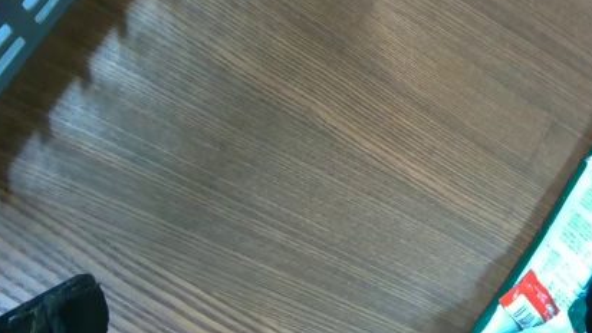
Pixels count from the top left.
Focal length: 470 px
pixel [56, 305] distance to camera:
8.4 centimeters
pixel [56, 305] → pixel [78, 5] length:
24.5 centimeters
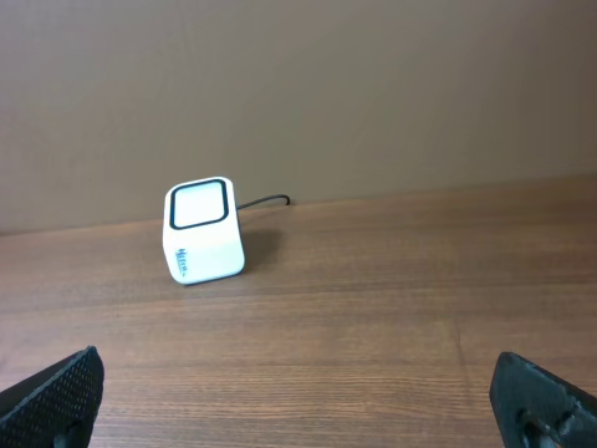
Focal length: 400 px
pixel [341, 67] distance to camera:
54.0 centimeters
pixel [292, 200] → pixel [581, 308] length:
40.2 centimeters
